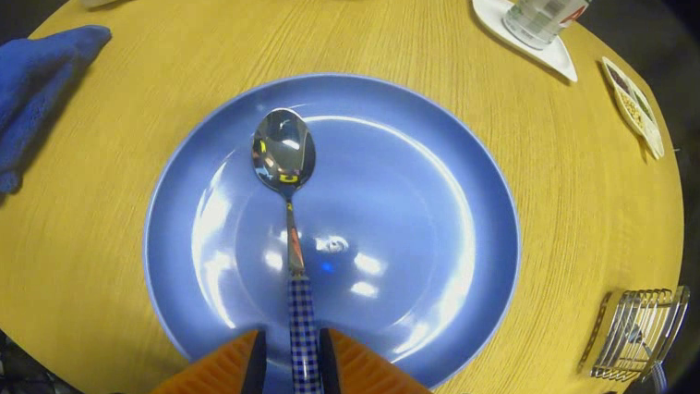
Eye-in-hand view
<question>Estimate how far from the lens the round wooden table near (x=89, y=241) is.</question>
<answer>0.147 m or so.</answer>
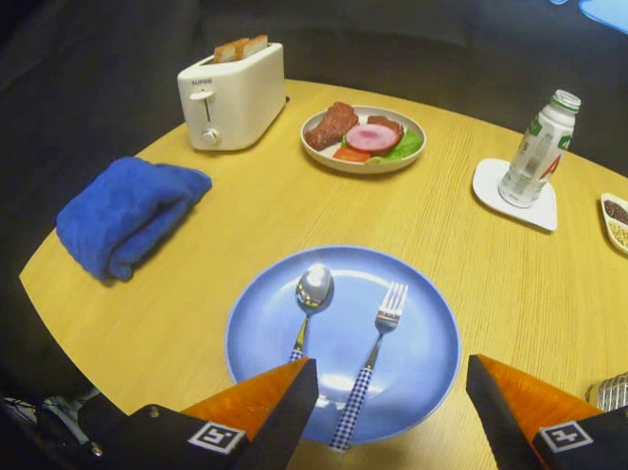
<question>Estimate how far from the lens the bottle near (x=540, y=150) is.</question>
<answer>0.303 m or so.</answer>
